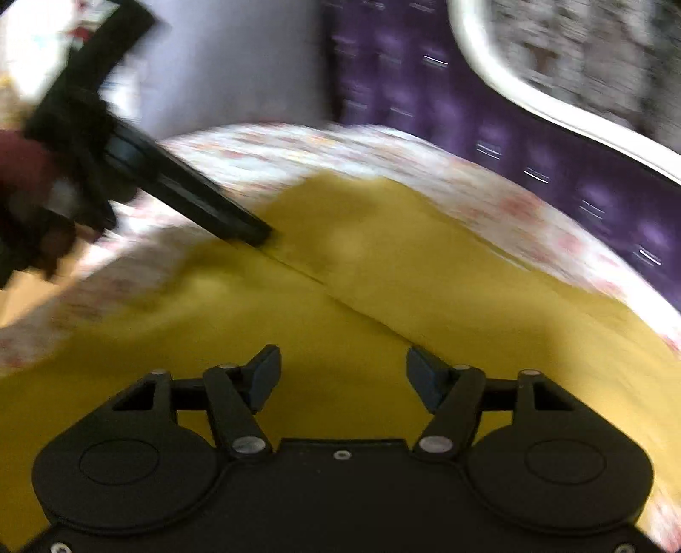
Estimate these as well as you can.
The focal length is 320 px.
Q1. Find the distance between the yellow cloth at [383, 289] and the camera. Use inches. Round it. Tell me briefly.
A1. 9 inches or so.

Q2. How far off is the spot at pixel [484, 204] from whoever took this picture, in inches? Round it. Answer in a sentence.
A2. It's roughly 13 inches from the lens.

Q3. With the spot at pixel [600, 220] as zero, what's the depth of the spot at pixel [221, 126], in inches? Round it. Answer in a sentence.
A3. That's about 6 inches.

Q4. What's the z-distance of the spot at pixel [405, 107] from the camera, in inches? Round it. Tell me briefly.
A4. Estimated at 21 inches.

